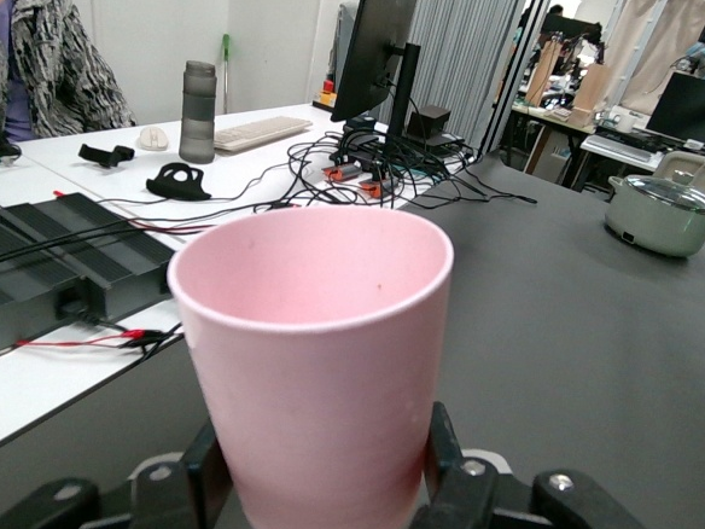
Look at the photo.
**Measure how far the pink cup at (321, 360) and pixel (645, 301) are from each other.
1) 57.5 centimetres 2) 104.0 centimetres**
2

**Range to the pink cup at (321, 360)?
1) 2.3 centimetres 2) 1.2 centimetres 3) 4.4 centimetres 4) 8.4 centimetres**
4

**If I'm looking through this camera, how far away is pixel (645, 301)?
1) 93.1 centimetres 2) 157.4 centimetres 3) 55.1 centimetres**
1

**Distance of pixel (612, 232) from the lens?
1) 244.0 centimetres 2) 124.7 centimetres**
2

**what depth is pixel (52, 126) at
1) 975.1 centimetres 2) 262.6 centimetres 3) 136.3 centimetres 4) 506.0 centimetres**
3

**distance camera pixel (187, 7)
1) 1070.7 centimetres 2) 503.6 centimetres 3) 236.8 centimetres**
3

